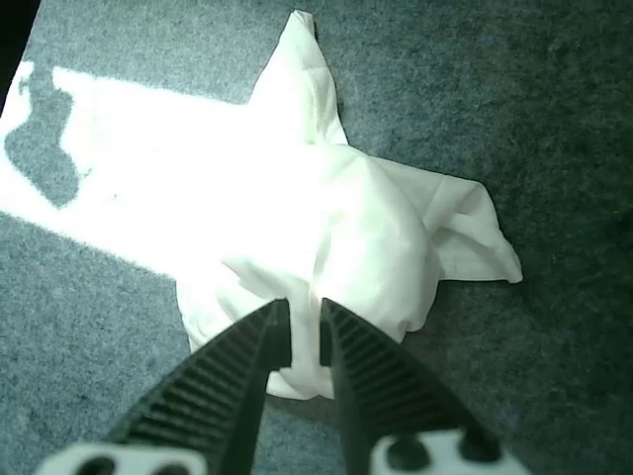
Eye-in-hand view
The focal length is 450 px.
### What's the distance to the spot at pixel (378, 364) from the camera position? Tell me briefly.
Its depth is about 0.102 m.

### Is the white shirt @ (326, 237) more distant from the camera than 0.1 m? Yes or no?
yes

### At what distance from the camera does the spot at pixel (388, 225) appear? Tell me briefly.
Somewhere near 0.227 m.

### Out of the spot at pixel (381, 230) and the spot at pixel (214, 217), which one is the farther away? Tell me briefly.
It would be the spot at pixel (214, 217).

### How far is the spot at pixel (195, 231) from me, looking through this camera? Tell me briefly.
Roughly 0.310 m from the viewpoint.

### Give me the depth of the spot at pixel (30, 316). Tell me briefly.
I'd estimate 0.338 m.

